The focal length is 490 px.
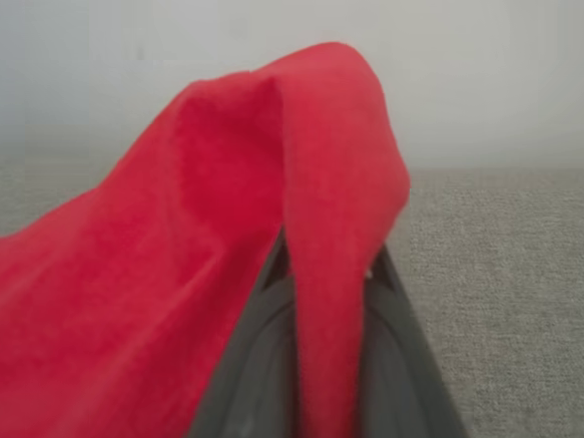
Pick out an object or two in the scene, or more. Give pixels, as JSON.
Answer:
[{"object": "garment", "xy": [6, 365]}]

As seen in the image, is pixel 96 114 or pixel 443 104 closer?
pixel 443 104

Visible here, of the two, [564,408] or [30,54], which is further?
[30,54]

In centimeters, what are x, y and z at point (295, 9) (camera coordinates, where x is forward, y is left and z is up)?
(33.8, -0.2, 14.9)

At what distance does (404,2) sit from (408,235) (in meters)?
0.19

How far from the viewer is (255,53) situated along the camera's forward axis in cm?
36.6

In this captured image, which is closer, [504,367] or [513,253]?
[504,367]

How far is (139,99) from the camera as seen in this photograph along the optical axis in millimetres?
409

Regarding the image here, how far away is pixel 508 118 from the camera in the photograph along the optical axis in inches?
14.78

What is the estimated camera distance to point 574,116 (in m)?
0.36

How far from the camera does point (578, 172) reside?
26.4 cm

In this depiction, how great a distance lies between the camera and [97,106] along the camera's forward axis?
419 millimetres

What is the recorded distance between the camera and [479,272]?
0.21m

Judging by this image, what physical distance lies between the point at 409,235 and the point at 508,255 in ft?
0.14

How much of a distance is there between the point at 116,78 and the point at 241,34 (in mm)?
113

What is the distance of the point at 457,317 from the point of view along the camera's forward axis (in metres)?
0.19

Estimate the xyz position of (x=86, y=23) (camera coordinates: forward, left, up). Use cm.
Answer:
(36.7, 15.2, 14.5)

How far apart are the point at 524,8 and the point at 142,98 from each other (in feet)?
0.99
